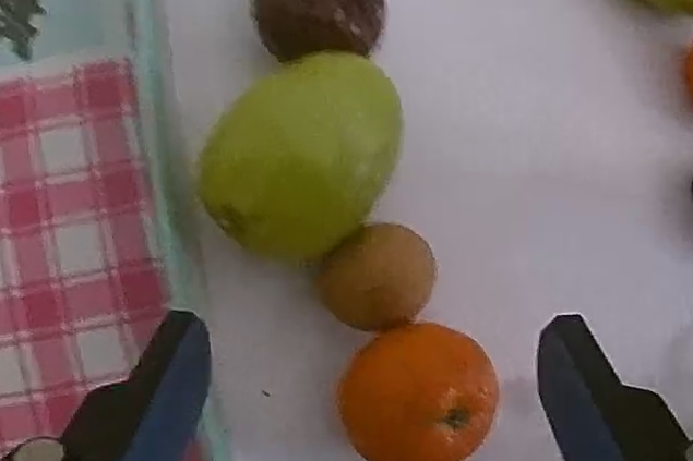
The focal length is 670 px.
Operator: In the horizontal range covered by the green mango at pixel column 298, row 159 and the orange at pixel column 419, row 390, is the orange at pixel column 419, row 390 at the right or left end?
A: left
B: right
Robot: B
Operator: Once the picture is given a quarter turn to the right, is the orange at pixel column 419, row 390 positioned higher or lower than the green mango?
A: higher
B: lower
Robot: B
